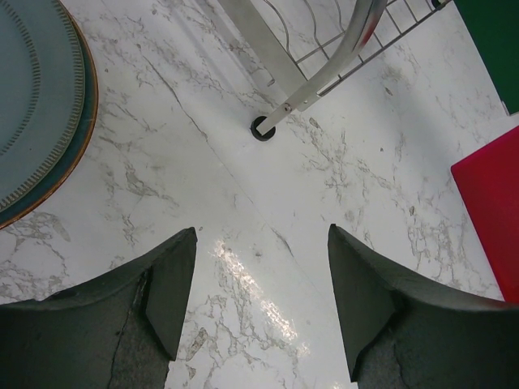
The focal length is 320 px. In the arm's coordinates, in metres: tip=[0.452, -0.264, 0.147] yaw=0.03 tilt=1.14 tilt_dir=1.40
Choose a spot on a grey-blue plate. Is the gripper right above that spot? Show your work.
Grey-blue plate: at (42, 68)
Going straight down, the gripper lands at: (200, 250)
Offset right in the picture ≈ -0.121 m
Offset up in the picture ≈ 0.119 m
Picture right, in the arm's axes = (cos(yaw), sin(yaw)) = (cos(0.03), sin(0.03)) = (1.000, 0.030)
Picture up, in the arm's axes = (-sin(yaw), cos(yaw)) = (-0.030, 1.000)
Move = offset right × picture right + offset up × picture up = -0.121 × (1.000, 0.030) + 0.119 × (-0.030, 1.000) = (-0.125, 0.115) m
Goal = tip + move = (0.452, -0.264) + (-0.125, 0.115) = (0.327, -0.149) m
Length of the move = √((-0.125)² + 0.115²) = 0.170 m
Lined up (within 0.02 m)? 0.170 ≥ 0.02, so no
